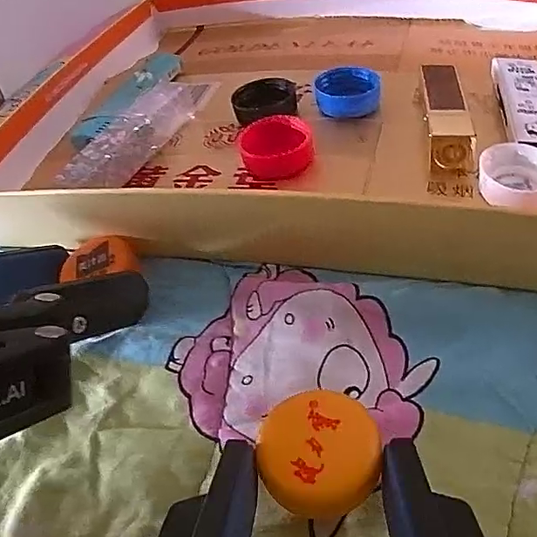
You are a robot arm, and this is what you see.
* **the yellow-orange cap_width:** 30 mm.
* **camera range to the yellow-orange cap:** 118 mm.
